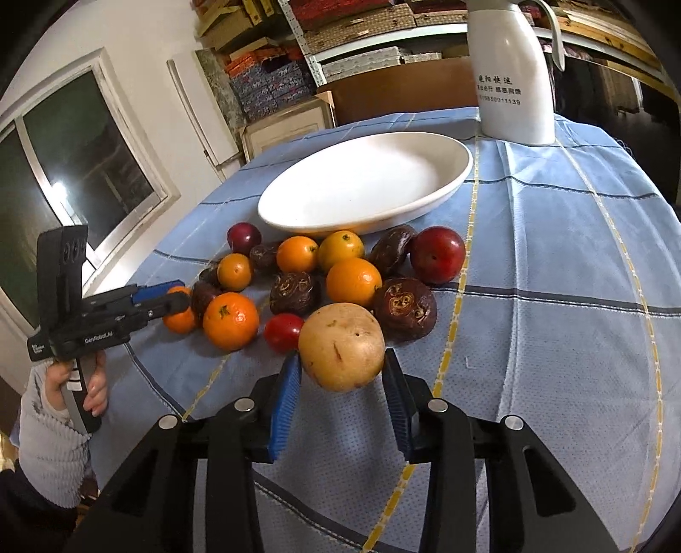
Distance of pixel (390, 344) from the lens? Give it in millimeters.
Pixel (390, 344) sits about 157mm away.
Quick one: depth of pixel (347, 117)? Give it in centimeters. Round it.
111cm or so.
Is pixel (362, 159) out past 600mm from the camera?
No.
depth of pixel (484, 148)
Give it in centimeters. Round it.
Roughly 31cm from the viewpoint.
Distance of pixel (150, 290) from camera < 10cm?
No.
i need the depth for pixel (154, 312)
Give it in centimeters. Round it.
That's 17cm.
